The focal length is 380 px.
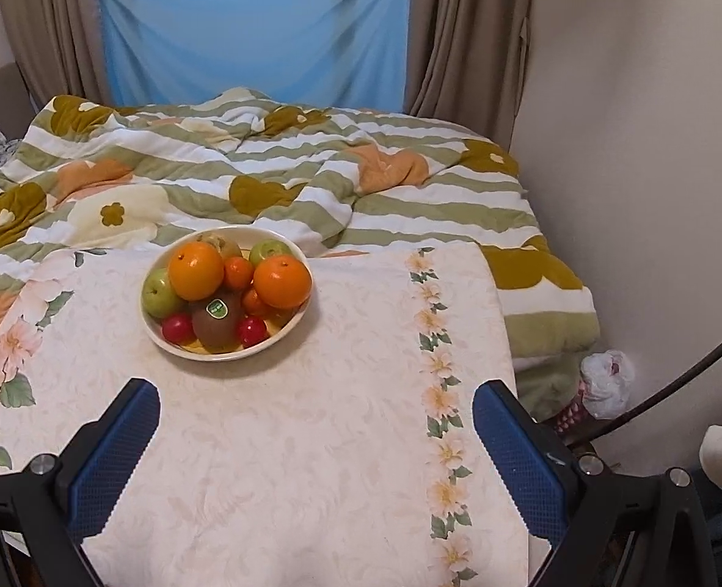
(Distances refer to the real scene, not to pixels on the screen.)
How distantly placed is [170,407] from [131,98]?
165.4cm

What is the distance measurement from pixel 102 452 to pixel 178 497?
264mm

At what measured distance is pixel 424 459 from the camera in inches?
12.62

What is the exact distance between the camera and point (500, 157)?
1.11 metres

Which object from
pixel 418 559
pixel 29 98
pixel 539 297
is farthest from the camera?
pixel 29 98

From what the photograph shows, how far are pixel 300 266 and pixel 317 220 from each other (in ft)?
1.27

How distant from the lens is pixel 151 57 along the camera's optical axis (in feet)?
3.92

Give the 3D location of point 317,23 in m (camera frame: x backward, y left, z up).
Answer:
(-1.200, 0.138, 1.065)

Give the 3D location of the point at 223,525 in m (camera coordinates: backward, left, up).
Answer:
(-0.258, 0.109, -0.198)

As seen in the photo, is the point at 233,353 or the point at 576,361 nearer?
the point at 233,353

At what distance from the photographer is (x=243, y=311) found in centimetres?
37.7

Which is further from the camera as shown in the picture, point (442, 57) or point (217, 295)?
point (442, 57)

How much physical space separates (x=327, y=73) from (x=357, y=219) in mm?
909

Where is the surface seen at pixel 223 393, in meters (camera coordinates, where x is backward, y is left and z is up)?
(-0.341, 0.132, -0.100)

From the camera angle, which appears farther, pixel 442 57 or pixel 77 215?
pixel 442 57

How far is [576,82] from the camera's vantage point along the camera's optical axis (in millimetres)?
827

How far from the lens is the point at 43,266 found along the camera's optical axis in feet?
1.36

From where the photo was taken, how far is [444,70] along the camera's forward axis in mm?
1215

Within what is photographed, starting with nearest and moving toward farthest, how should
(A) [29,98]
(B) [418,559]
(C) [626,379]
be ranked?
(B) [418,559]
(C) [626,379]
(A) [29,98]

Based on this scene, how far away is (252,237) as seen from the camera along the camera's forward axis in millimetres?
458

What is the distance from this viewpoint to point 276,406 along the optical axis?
1.120 ft

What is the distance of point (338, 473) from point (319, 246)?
504 millimetres

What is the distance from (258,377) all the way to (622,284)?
822 mm
